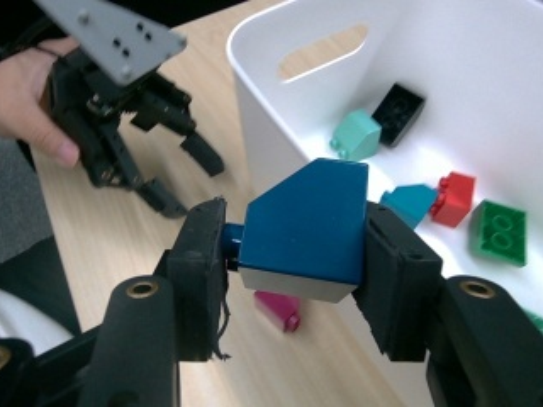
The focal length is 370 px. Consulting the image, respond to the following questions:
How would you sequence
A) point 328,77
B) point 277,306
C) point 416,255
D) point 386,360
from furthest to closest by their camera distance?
point 328,77 → point 277,306 → point 386,360 → point 416,255

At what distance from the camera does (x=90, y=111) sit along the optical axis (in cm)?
24.6

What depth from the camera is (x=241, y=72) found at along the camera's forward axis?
0.198 m

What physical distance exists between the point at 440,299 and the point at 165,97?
0.896ft

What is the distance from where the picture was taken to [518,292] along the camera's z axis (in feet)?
0.915

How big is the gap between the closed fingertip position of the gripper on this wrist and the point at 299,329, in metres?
0.182

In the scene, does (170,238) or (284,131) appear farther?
(170,238)

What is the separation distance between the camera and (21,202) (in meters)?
1.089

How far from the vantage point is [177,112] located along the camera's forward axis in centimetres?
29.3

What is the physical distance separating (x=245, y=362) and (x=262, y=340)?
1.9cm

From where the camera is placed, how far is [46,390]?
0.058m

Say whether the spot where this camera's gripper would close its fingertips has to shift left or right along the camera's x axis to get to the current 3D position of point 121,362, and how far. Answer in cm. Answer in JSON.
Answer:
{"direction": "left", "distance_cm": 2.4}

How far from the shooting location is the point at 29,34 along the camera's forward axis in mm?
248

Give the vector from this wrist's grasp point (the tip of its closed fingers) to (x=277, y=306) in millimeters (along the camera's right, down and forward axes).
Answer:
(0, 63, 137)

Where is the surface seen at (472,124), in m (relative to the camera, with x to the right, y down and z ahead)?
(0.161, -0.063, 0.303)

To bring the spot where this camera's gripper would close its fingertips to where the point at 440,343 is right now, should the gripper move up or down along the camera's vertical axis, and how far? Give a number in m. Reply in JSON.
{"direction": "down", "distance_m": 0.020}

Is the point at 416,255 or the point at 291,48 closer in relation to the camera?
the point at 416,255

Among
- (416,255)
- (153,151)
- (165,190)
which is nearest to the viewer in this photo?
(416,255)

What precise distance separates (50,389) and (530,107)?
30.9cm

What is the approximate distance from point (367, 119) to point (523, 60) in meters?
0.117

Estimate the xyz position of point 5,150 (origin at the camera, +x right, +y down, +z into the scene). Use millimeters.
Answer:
(-904, -182, 1205)

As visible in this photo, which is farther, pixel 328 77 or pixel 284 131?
pixel 328 77

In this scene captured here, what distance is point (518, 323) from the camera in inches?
2.36

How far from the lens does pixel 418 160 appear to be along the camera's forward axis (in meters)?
0.345

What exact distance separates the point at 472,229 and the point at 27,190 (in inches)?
48.43

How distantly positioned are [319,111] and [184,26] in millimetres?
261

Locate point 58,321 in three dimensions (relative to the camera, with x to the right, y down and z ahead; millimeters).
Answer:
(-200, 111, 334)
